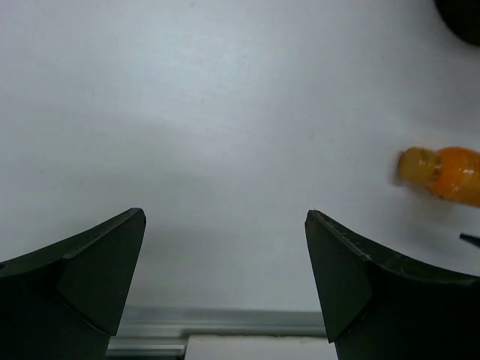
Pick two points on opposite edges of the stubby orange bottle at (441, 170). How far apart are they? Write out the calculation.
True size ~ 5.5 cm
Edges: (436, 196), (447, 147)
Apparent size = sqrt((447 - 436)**2 + (196 - 147)**2) = 50 px
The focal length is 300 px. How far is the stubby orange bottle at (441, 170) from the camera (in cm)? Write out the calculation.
Depth = focal length * true size / apparent size = 300 * 5.5 / 50 = 33.0 cm
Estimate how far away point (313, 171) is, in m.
0.320
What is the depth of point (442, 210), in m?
0.378
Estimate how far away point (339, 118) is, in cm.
32.0
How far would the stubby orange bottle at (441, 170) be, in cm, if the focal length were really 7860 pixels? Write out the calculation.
Depth = focal length * true size / apparent size = 7860 * 5.5 / 50 = 864.6 cm
